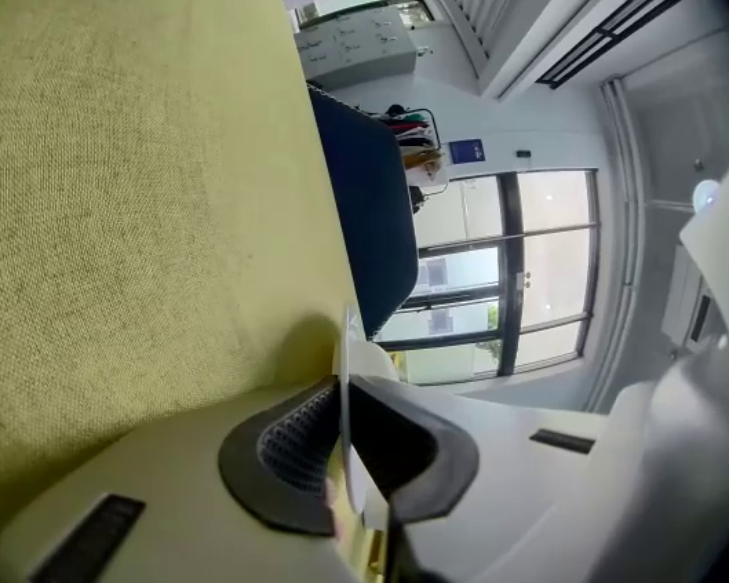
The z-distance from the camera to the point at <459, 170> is 2393 mm.
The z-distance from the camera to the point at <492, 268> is 3073 mm.
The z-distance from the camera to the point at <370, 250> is 289 mm.
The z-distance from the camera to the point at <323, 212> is 197 mm.
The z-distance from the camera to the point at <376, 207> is 280 mm.
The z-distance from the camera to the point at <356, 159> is 247 mm.
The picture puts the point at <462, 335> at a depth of 3504 mm.
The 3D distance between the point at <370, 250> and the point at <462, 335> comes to 3726 mm.
